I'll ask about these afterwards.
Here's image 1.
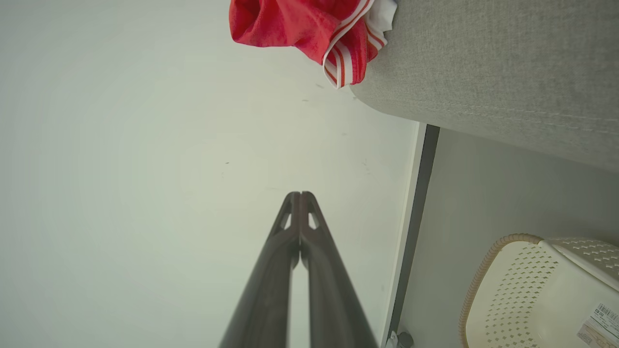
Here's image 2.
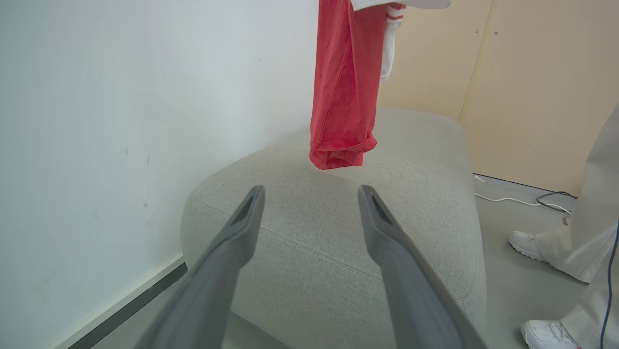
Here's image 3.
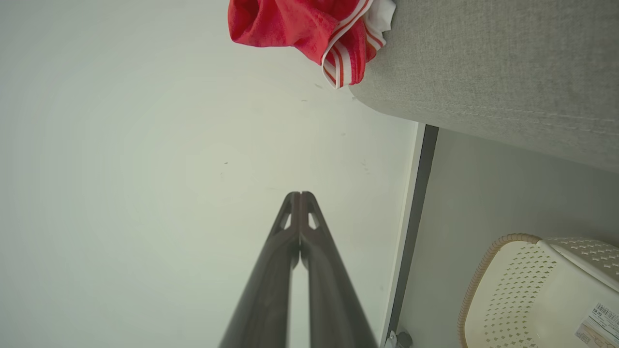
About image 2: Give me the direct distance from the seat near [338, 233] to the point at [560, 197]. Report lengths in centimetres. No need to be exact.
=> 150 cm
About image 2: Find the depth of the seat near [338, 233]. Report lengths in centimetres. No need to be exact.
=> 36 cm
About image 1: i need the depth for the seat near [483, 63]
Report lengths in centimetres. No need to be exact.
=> 15 cm
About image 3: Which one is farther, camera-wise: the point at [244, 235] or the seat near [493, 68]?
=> The point at [244, 235]
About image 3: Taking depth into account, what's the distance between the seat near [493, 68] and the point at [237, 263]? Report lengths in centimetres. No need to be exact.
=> 79 cm
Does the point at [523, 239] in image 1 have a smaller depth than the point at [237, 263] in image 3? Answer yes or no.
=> Yes
